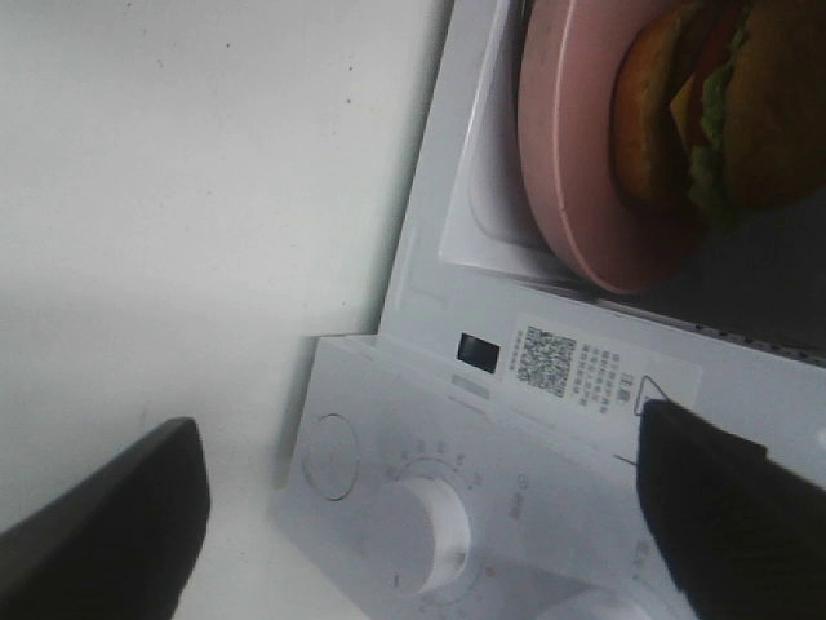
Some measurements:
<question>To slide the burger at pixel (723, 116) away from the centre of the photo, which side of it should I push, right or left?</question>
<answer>left</answer>
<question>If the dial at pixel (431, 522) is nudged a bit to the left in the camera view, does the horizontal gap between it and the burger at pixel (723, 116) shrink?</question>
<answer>no</answer>
